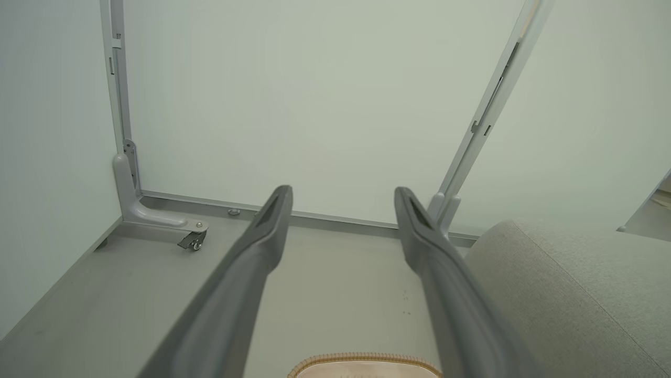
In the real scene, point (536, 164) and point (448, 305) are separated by 105 centimeters, point to point.
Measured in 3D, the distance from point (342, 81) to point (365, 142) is 19 centimeters.
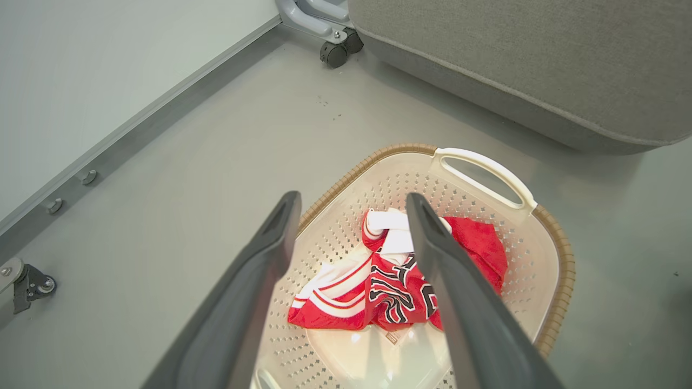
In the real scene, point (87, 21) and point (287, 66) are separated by 38 centimeters, point to point.
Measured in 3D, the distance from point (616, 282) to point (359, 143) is 44 centimeters.
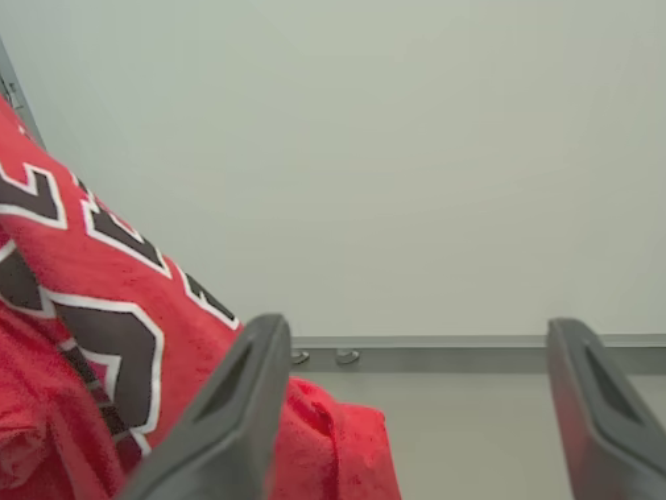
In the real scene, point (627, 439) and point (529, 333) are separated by 81 centimeters, point to point.
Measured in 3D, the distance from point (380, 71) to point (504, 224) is 24 centimeters.
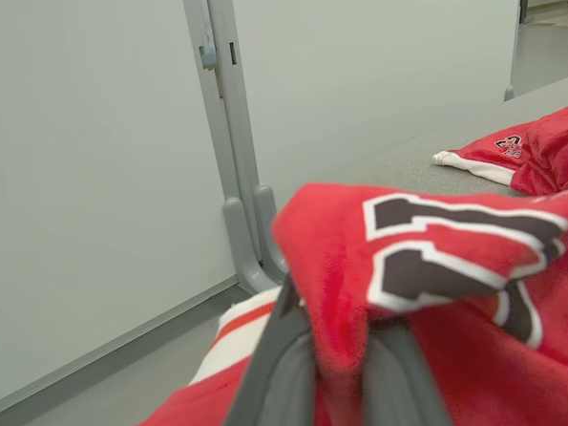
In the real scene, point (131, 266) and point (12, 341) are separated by 19 centimeters, point to point.
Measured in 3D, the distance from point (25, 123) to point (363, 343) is 66 centimeters.
